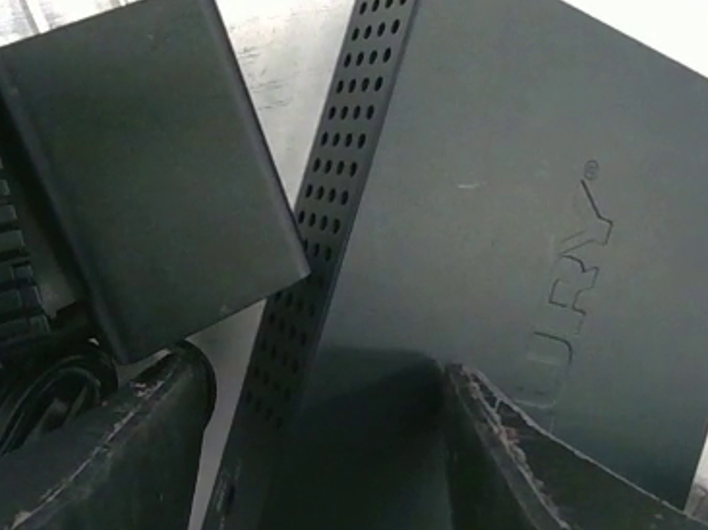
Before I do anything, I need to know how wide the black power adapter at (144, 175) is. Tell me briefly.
3.7 centimetres wide.
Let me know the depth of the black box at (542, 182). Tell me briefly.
About 15.5 centimetres.
